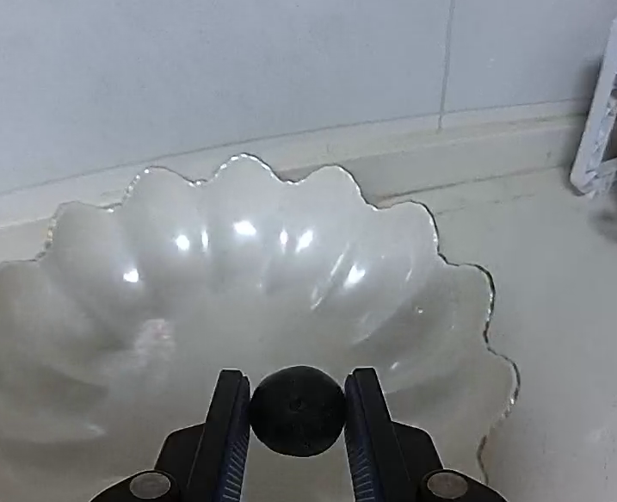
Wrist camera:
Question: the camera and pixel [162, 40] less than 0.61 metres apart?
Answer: yes

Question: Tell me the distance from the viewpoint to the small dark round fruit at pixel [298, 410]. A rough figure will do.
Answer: ~11 centimetres

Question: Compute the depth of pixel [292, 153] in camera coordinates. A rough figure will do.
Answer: ~39 centimetres

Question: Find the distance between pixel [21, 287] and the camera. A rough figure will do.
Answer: ~28 centimetres

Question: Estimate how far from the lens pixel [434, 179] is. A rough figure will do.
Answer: ~43 centimetres

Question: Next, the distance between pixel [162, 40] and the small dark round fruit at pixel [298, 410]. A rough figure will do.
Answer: ~27 centimetres

